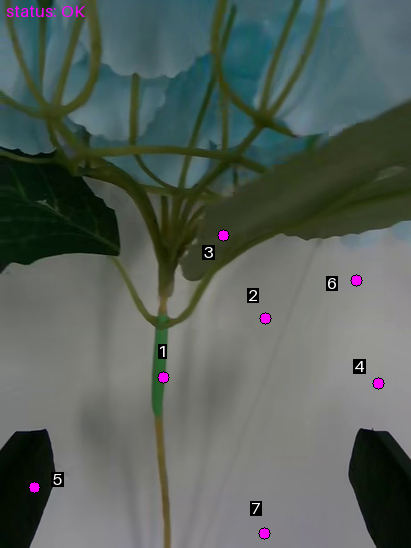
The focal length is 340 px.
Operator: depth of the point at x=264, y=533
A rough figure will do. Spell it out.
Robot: Seventeen centimetres.
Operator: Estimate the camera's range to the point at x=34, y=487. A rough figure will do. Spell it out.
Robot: Nine centimetres.
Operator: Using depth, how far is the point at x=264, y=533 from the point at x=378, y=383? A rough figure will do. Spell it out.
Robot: Nine centimetres.
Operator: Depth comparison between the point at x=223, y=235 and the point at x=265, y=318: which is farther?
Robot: The point at x=265, y=318.
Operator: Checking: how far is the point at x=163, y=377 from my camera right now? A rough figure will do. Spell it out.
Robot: Fourteen centimetres.
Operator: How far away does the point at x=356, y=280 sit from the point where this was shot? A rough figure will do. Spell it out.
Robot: Fifteen centimetres.
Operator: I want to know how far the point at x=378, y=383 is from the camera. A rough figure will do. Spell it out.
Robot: Sixteen centimetres.
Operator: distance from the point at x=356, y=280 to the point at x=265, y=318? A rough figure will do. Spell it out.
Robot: Four centimetres.
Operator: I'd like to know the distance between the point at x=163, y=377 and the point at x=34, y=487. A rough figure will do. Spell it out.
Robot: Six centimetres.
